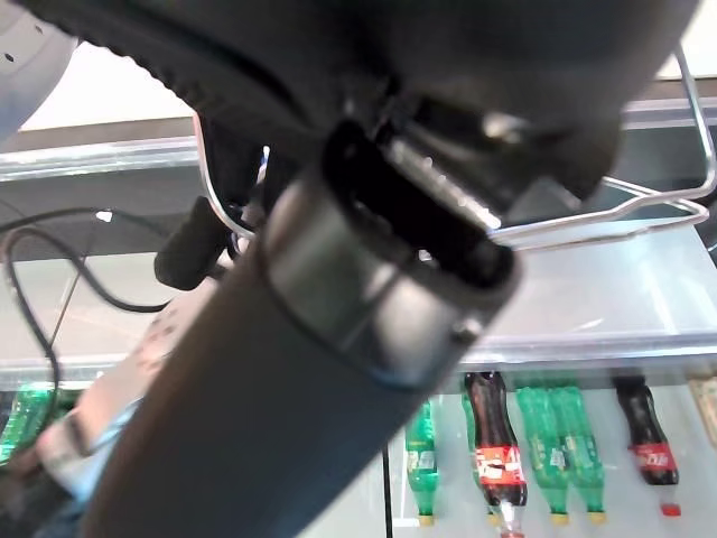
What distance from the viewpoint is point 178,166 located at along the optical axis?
65.9 centimetres

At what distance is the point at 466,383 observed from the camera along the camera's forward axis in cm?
50.4

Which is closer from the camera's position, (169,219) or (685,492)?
(685,492)

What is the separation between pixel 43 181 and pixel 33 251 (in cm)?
30.9

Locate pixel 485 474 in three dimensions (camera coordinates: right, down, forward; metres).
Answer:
(0.162, 0.243, 0.438)

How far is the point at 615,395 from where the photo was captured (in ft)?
2.19

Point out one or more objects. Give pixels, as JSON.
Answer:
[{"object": "thin metal handle", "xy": [627, 206]}]

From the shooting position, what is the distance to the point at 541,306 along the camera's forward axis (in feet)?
2.29

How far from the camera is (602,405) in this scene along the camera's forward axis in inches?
26.16

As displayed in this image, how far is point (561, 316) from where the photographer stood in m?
0.68

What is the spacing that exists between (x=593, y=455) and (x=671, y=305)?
362 mm

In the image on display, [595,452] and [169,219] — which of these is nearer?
[595,452]

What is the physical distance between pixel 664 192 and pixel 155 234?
1.20m

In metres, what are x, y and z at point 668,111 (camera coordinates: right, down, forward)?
(0.535, -0.307, 0.571)

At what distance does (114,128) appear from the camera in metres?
0.71

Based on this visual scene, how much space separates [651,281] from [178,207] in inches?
41.27

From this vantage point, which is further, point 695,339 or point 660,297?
point 660,297

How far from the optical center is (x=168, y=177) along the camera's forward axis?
2.254 ft
